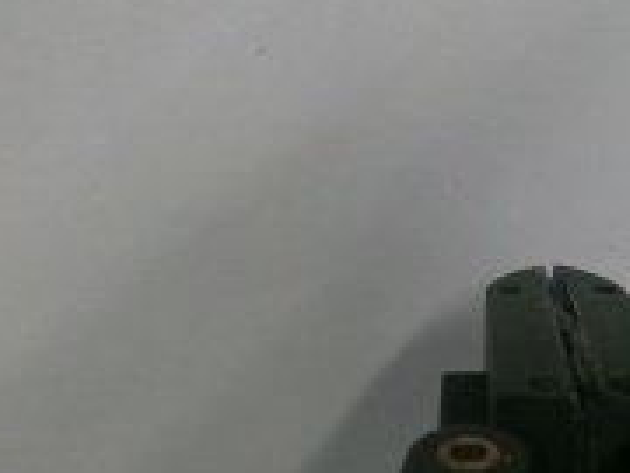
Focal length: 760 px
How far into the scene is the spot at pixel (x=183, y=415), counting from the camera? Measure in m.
About 0.120 m from the camera.
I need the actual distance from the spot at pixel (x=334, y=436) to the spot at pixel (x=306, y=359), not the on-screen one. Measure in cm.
Roughly 1.3 cm in a straight line.
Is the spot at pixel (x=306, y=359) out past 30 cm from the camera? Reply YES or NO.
NO
